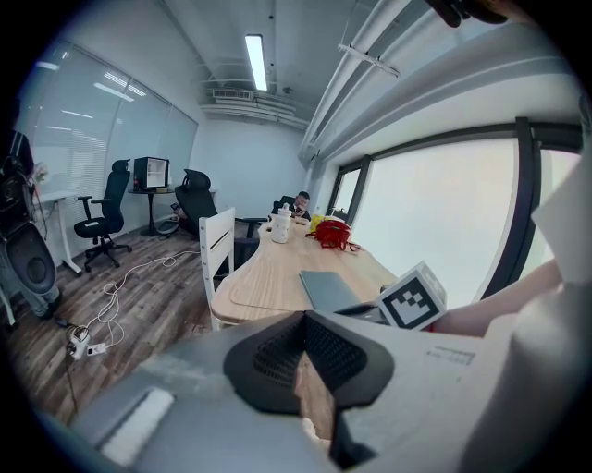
The spot at [226, 141] — depth?
Answer: 2.82 m
Tell me the distance from the viewpoint to the spot at [226, 172].
Answer: 3.06 m
Given the spot at [298, 286] and the spot at [246, 126], return the one farther from the camera.
Answer: the spot at [246, 126]
Say the depth of the spot at [359, 297].
Answer: 0.39 m
distance the spot at [246, 126] and the spot at [226, 141]
Answer: 0.64 m
Distance of the spot at [248, 186] from the lens?
Answer: 3.25 m
